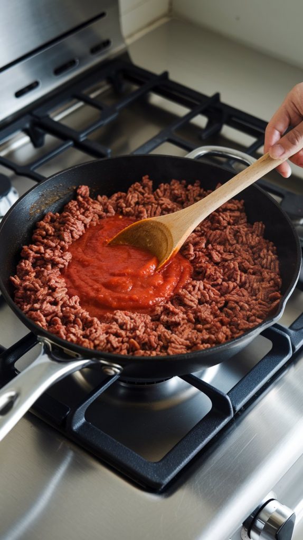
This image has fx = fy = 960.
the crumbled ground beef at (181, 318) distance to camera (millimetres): 908
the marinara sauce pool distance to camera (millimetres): 942
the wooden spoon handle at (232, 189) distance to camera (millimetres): 954
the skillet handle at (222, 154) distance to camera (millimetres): 1066
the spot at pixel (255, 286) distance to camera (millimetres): 944
